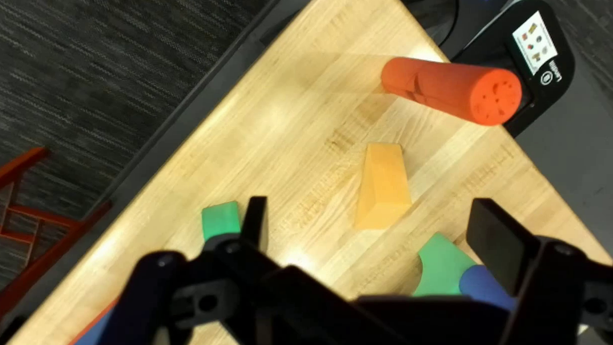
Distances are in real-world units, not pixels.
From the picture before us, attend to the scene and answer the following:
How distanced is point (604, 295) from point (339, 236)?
1.057 ft

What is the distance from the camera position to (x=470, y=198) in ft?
1.46

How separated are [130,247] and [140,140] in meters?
0.99

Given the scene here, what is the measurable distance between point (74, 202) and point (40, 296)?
0.44 metres

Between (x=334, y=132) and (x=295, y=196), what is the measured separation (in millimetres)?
81

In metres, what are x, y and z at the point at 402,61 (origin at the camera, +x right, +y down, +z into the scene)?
(0.091, -0.106, 0.350)

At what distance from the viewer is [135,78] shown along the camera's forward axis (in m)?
1.21

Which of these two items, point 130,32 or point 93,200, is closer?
point 130,32

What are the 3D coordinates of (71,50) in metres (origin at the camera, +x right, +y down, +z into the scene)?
(-0.737, -0.382, 1.144)

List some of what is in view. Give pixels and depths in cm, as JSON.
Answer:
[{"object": "green half-round block", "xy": [221, 220], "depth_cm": 36.7}, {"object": "green arch", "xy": [442, 265], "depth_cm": 41.3}, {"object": "orange wedge", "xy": [384, 185], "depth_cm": 37.2}, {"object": "blue cylinder", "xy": [484, 285], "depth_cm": 35.3}, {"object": "red cylinder", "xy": [447, 90], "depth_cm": 25.8}]

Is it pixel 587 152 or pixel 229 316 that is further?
pixel 587 152

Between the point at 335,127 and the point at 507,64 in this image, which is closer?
the point at 335,127

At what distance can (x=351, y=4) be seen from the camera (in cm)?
35.3

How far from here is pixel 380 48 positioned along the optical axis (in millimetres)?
370

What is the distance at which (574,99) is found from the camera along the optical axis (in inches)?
66.56

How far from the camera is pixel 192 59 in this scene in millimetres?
1231

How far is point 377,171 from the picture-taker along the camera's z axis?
1.243 ft

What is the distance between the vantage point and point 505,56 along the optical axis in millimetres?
963
